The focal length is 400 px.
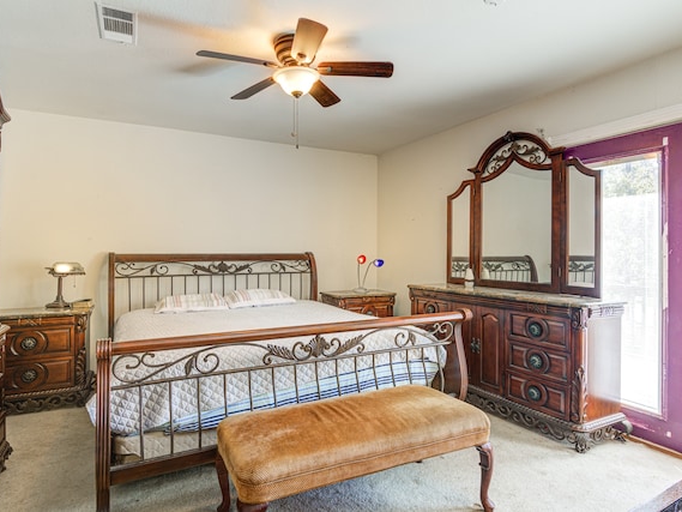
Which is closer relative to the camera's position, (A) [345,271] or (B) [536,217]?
(B) [536,217]

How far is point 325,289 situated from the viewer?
17.4 feet

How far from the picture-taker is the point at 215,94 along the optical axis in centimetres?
341

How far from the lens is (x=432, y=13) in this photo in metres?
2.27

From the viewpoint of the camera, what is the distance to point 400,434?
1.79 meters

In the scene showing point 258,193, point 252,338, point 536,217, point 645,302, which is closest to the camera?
point 252,338

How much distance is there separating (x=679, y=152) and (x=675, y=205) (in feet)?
1.12

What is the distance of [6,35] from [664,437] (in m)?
4.95

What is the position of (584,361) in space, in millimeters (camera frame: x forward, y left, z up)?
(2693, -1622, -703)

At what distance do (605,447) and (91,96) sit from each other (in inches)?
190

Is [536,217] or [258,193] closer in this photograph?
[536,217]

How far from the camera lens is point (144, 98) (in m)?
3.50

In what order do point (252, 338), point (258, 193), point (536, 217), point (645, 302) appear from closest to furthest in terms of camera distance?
1. point (252, 338)
2. point (645, 302)
3. point (536, 217)
4. point (258, 193)

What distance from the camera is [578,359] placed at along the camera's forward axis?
8.83ft

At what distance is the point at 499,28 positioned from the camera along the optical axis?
2408 mm

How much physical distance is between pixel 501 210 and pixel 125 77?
133 inches

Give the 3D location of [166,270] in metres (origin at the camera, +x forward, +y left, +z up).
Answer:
(4.37, 1.91, -0.16)

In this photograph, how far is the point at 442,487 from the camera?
2254 mm

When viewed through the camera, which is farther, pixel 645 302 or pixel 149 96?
pixel 149 96

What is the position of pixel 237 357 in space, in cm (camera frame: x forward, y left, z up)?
(230, 59, -59)

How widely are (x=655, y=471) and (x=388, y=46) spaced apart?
310 cm

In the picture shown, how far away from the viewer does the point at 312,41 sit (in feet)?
7.20

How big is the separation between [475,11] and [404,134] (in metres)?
2.38
